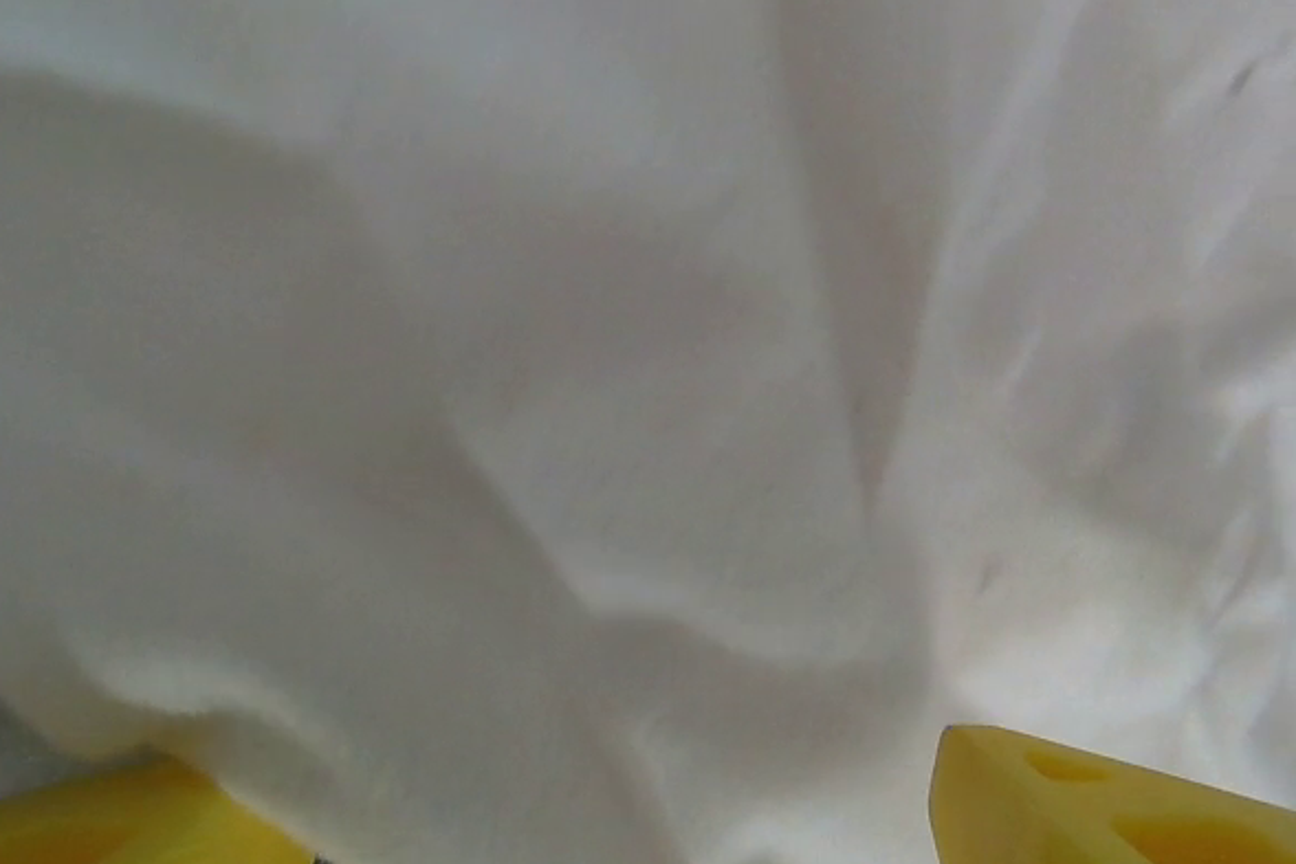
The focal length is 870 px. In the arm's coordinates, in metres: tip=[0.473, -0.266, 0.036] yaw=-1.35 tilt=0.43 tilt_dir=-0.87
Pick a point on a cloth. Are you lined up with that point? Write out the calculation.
Cloth: pixel (524, 388)
Spot straight below the gripper: (584, 716)
Error right in the picture ≈ -0.006 m
Error up in the picture ≈ 0.040 m
Picture right, in the arm's axes = (cos(yaw), sin(yaw)) = (cos(-1.35), sin(-1.35)) = (0.219, -0.976)
Picture up, in the arm's axes = (-sin(yaw), cos(yaw)) = (0.976, 0.219)
Move = error right × picture right + error up × picture up = -0.006 × (0.219, -0.976) + 0.040 × (0.976, 0.219) = (0.038, 0.015) m
Target = tip + move = (0.473, -0.266) + (0.038, 0.015) = (0.511, -0.251) m
Distance to move = √(0.038² + 0.015²) = 0.041 m
Lined up (within 0.02 m)? 0.041 ≥ 0.02, so no
